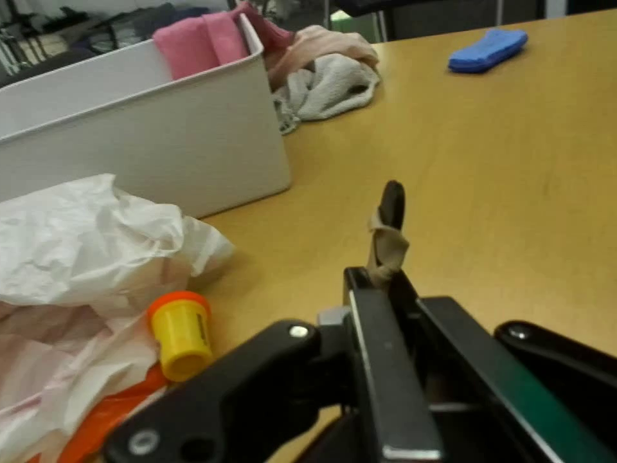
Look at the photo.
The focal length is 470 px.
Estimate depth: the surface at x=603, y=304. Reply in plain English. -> About 12.9 inches.
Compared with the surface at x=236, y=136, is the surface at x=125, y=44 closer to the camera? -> No
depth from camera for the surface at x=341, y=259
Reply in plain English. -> Its depth is about 17.1 inches.
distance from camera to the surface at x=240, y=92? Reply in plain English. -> Roughly 18.8 inches.
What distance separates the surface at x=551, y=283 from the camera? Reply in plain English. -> About 13.9 inches.
